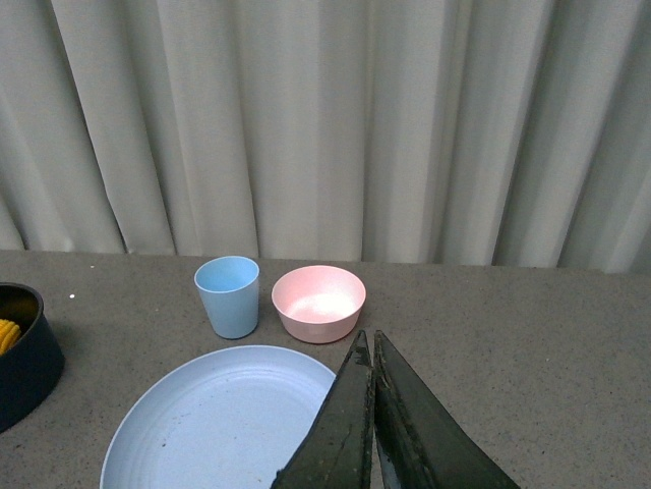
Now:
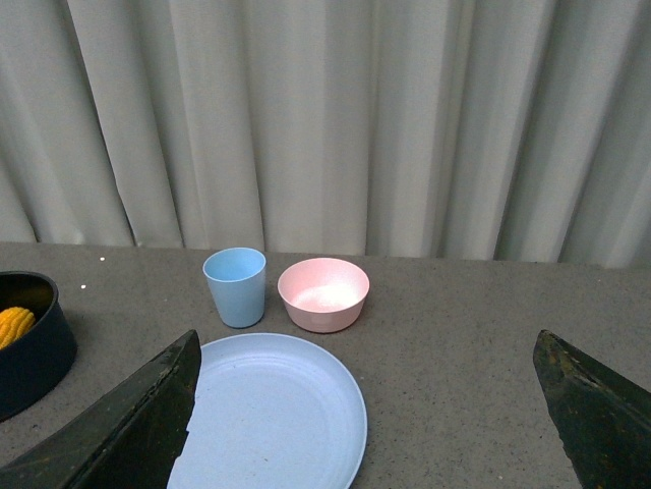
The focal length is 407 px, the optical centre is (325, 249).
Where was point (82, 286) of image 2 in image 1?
[71, 296]
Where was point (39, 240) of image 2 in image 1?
[27, 248]
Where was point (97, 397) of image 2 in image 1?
[84, 414]
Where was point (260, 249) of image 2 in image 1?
[254, 255]
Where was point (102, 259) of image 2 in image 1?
[92, 267]
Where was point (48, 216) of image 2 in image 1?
[36, 223]
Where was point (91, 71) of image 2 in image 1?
[77, 75]
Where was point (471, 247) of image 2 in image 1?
[469, 251]
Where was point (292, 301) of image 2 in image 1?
[286, 311]
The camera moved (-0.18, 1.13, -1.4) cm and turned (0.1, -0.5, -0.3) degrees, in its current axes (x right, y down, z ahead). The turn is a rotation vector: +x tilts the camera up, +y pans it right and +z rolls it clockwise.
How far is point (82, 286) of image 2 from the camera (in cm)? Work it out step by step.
Match in image 1: (71, 296)
Lens distortion: small
Without the rotation = (71, 296) rotated by (-0.1, 0.5, 0.3) degrees = (76, 295)
Parallax in y = 295 - 286 = 9 px, too small to triangulate
Depth by eye ≈ 61.1 cm
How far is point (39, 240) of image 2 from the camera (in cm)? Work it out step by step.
Match in image 1: (27, 248)
Lens distortion: small
Without the rotation = (27, 248) rotated by (-0.1, 0.5, 0.3) degrees = (32, 247)
Parallax in x = 32 - 39 = -7 px, too small to triangulate
Depth by eye ≈ 73.9 cm
